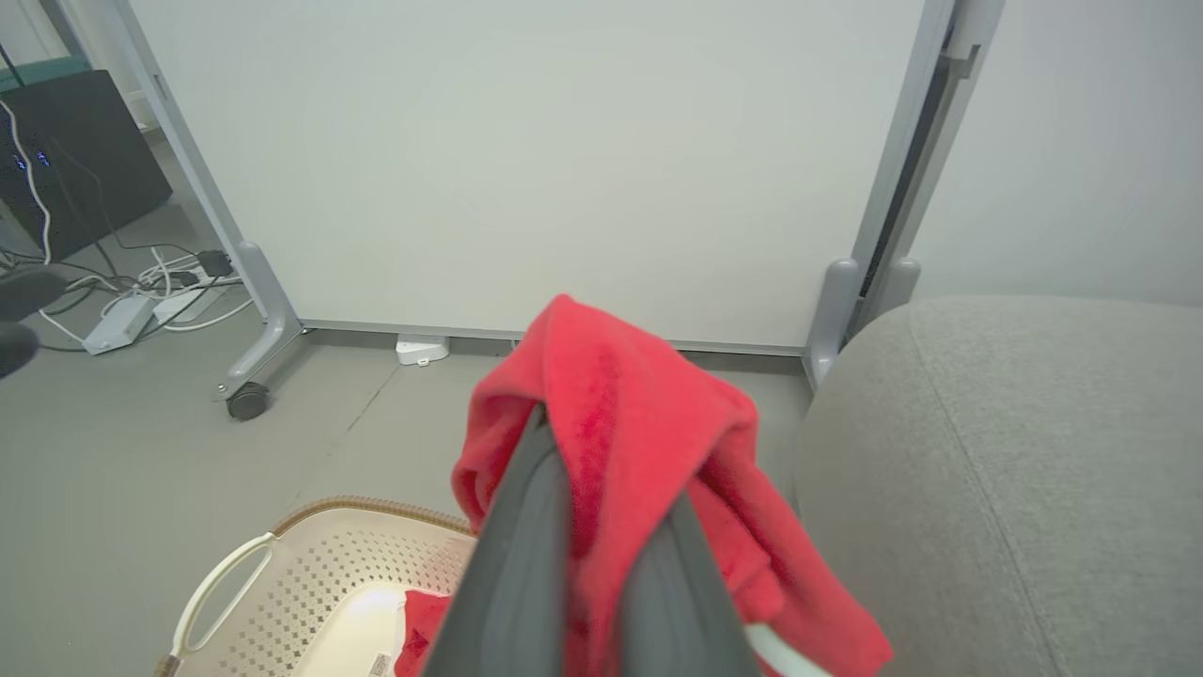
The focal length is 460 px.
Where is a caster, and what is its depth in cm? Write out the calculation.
Location: (245, 403)
Edges: (232, 417), (266, 387)
Span in the image = sqrt((266 - 232)^2 + (417 - 387)^2) = 45 px
Physical span ≈ 7.1 cm
Distance from the camera = focal length * physical span / span in the image = 460 * 7.1 / 45 = 72.6 cm
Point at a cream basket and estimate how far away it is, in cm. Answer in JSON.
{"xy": [309, 563], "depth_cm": 47.1}
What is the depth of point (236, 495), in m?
0.652
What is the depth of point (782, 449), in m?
0.680
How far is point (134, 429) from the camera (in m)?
0.763
